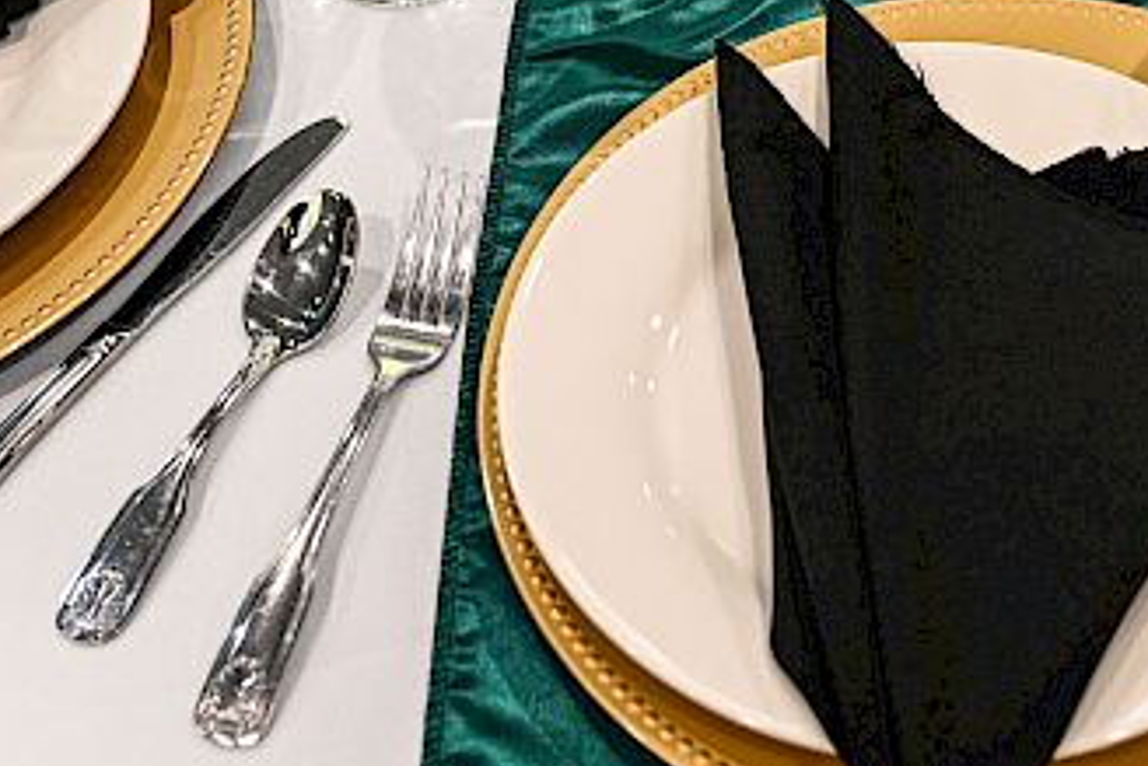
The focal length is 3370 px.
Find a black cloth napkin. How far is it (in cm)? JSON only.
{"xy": [971, 428], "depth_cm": 96.5}
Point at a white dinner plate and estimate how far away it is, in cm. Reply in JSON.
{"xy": [694, 407], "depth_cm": 101.0}
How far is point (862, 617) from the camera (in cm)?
92.6
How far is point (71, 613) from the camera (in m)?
1.013
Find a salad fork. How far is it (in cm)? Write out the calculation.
Location: (390, 362)
Endpoints: (222, 746), (467, 180)
Size in pixels = √((467 - 222)² + (746 - 180)²) = 617 px
True size ≈ 19.8 cm
Distance = focal length × true size / size in pixels = 3370 × 19.8 / 617 = 108.1 cm
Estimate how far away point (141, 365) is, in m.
1.086
